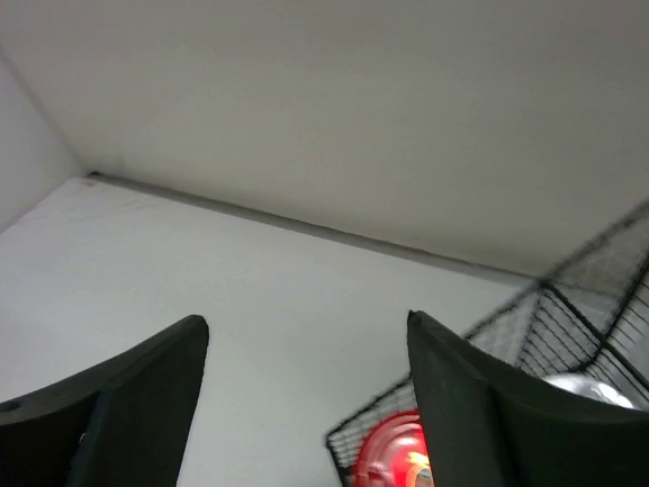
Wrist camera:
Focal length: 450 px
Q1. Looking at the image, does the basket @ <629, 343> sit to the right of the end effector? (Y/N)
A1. Y.

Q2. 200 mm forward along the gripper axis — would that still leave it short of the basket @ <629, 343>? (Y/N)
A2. N.

